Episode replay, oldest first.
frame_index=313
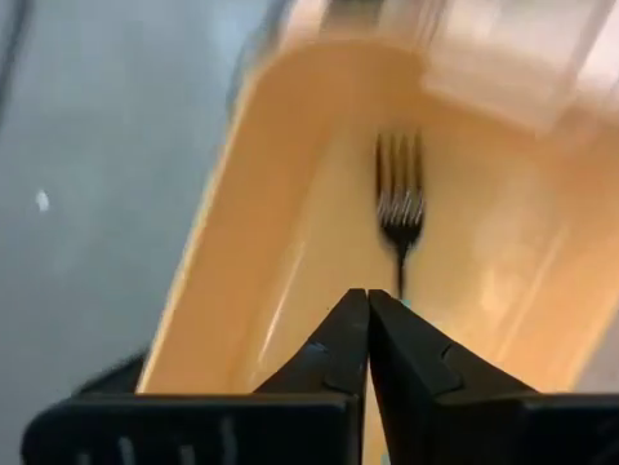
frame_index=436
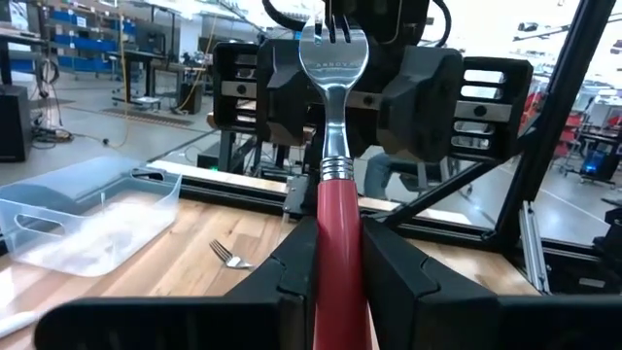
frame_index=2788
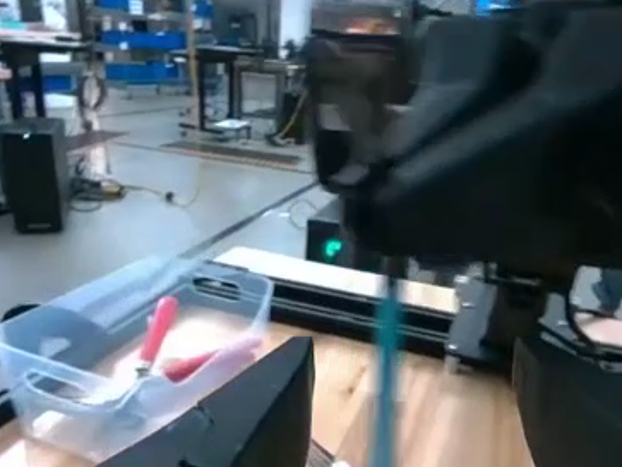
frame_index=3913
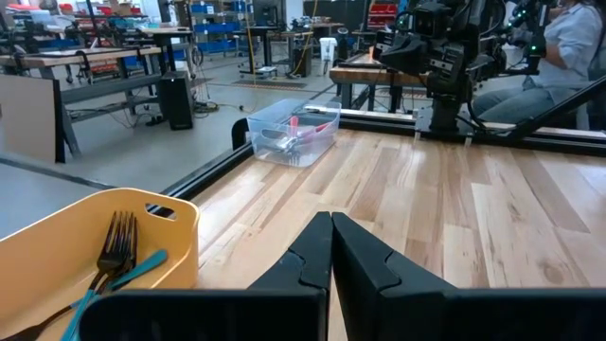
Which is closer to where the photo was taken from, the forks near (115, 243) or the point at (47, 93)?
The forks near (115, 243)

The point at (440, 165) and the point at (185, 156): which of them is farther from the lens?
The point at (185, 156)

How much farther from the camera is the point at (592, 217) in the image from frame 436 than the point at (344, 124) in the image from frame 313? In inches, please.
135.4 in

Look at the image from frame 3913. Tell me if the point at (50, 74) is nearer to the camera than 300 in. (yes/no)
Yes

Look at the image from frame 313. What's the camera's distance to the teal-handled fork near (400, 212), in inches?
About 7.8 in

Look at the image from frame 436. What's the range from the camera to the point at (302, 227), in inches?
About 3.7 in

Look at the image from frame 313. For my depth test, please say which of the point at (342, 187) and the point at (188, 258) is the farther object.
The point at (342, 187)

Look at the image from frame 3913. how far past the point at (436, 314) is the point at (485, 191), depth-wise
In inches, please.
About 17.6 in

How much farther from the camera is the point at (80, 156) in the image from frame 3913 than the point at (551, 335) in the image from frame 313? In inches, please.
104.2 in

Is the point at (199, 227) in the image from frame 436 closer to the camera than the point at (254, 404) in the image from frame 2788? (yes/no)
No

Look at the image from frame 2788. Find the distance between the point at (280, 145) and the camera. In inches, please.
About 229.3 in

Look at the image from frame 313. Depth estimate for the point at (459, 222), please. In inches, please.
About 7.6 in

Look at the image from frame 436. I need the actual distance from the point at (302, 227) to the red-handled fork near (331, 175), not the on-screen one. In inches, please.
About 0.9 in

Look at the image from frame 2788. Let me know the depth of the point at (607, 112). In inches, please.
About 4.4 in

